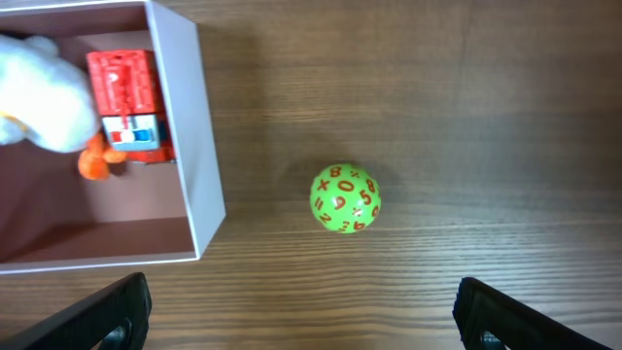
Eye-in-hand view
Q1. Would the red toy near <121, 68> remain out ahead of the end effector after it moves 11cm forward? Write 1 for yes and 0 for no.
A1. 1

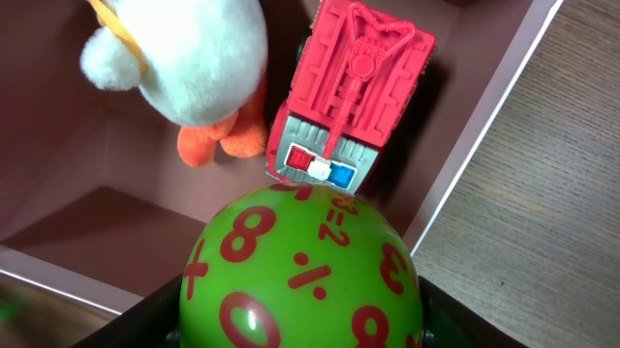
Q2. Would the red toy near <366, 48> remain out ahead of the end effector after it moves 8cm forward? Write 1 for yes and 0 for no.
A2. 0

